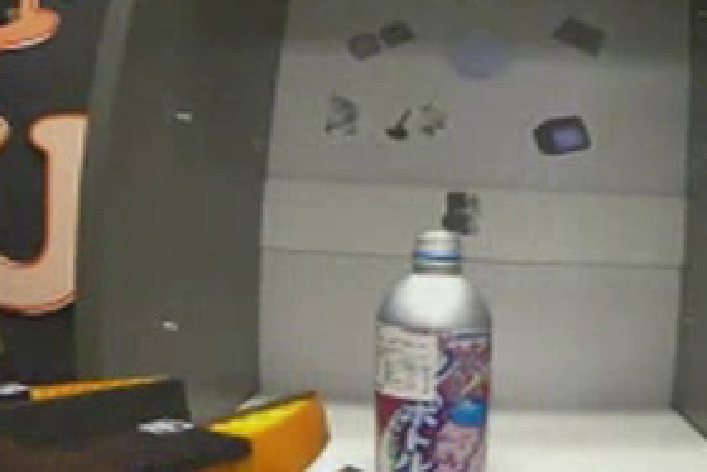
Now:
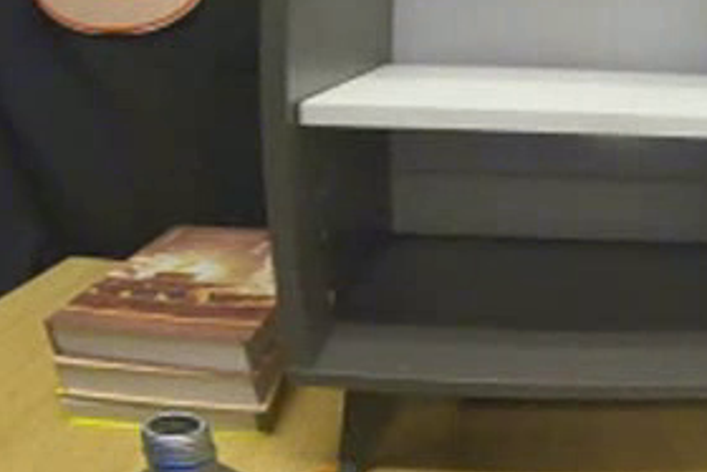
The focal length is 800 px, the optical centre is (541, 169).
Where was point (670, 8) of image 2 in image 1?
[538, 350]
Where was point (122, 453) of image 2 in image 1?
out of view
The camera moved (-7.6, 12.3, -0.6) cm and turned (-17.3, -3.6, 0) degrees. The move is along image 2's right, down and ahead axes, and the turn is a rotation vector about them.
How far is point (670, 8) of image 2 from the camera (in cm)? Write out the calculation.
In image 1: (538, 350)
Lens distortion: too large to triangulate
Depth by eye ~ 70.2 cm
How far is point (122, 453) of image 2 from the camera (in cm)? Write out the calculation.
In image 1: out of view, so can't triangulate
Depth by eye ~ 51.7 cm
